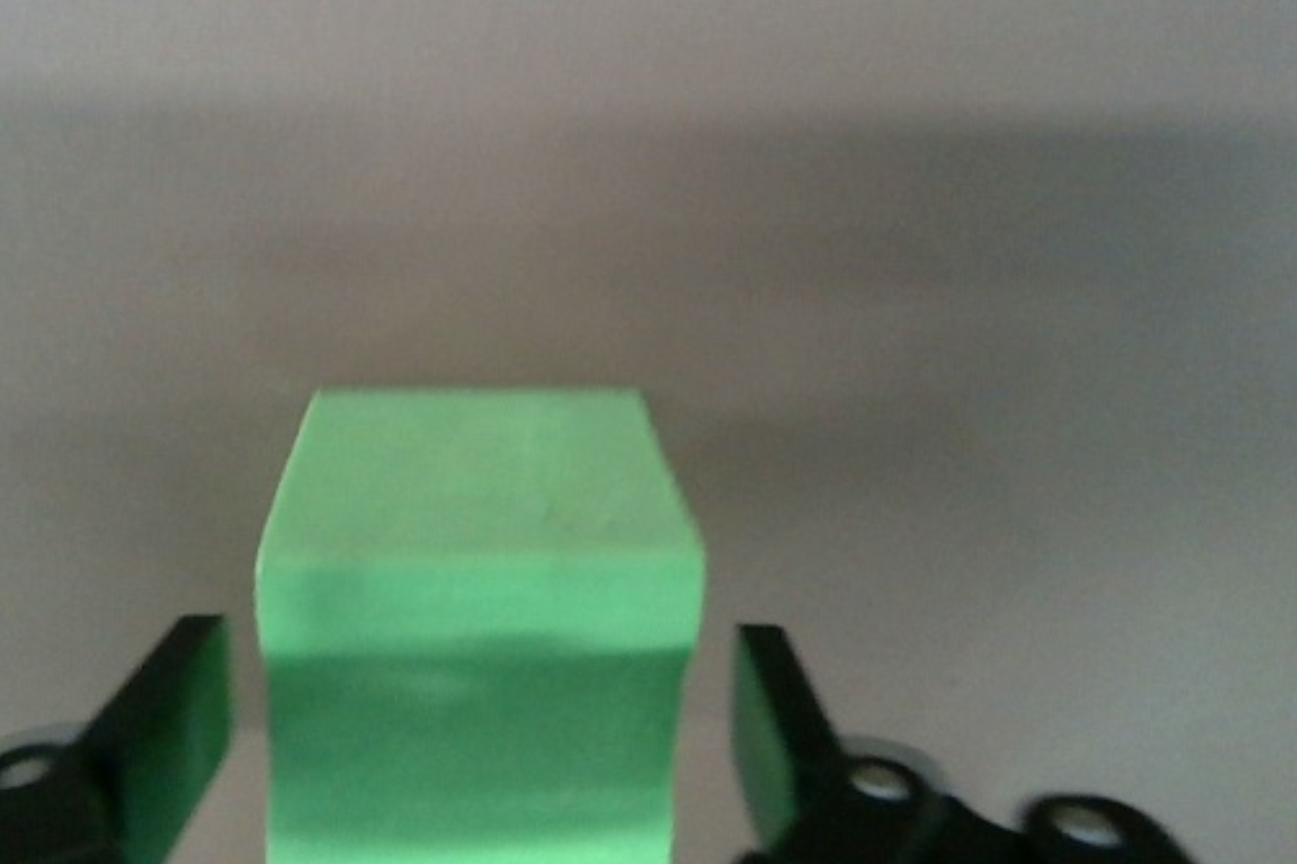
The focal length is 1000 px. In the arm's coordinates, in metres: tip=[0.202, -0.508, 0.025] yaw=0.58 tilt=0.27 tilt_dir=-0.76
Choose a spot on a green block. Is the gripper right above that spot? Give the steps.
Green block: pixel (480, 560)
Going straight down, the gripper lands at: (481, 685)
Gap right in the picture ≈ 0.002 m
Gap up in the picture ≈ 0.041 m
Picture right, in the arm's axes = (cos(yaw), sin(yaw)) = (cos(0.58), sin(0.58)) = (0.836, 0.548)
Picture up, in the arm's axes = (-sin(yaw), cos(yaw)) = (-0.548, 0.836)
Move = gap right * picture right + gap up * picture up = 0.002 * (0.836, 0.548) + 0.041 * (-0.548, 0.836) = (-0.021, 0.035) m
Target = tip + move = (0.202, -0.508) + (-0.021, 0.035) = (0.181, -0.473) m
Length of the move = sqrt((-0.021)^2 + 0.035^2) = 0.041 m
Lined up (within 0.02 m)? 0.041 >= 0.02, so no
